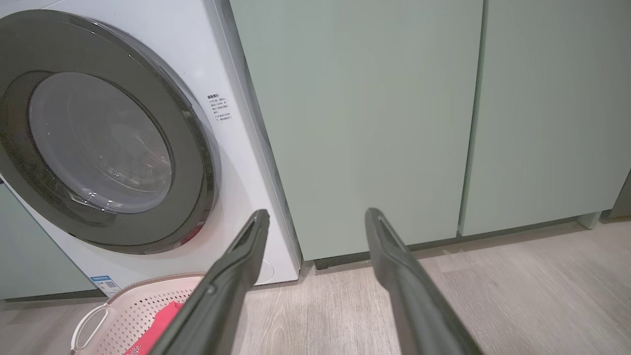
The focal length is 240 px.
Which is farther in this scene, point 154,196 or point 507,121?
point 154,196

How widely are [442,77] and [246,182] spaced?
1.467ft

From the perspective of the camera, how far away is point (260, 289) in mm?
742

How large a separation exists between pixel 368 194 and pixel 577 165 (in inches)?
20.03

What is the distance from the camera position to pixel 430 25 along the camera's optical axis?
408 millimetres

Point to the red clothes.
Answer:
(157, 325)

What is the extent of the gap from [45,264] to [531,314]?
1.315 m

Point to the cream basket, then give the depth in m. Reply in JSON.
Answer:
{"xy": [143, 305], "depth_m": 0.648}

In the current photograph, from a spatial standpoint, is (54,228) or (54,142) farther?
(54,228)

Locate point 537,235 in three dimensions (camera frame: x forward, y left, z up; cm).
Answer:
(71.3, -67.5, -11.6)

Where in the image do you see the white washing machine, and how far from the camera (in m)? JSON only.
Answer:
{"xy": [236, 162], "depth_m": 0.510}

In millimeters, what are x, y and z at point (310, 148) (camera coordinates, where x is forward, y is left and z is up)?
(513, 11, 105)

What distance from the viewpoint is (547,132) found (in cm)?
51.0

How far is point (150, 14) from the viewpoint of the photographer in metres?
0.377

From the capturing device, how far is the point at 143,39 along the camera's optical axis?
395mm

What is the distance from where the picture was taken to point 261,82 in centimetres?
44.5

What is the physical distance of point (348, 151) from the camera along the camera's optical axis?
520 millimetres

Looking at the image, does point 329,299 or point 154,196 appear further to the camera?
point 329,299

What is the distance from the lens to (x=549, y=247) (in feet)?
2.187

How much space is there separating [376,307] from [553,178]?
540 millimetres
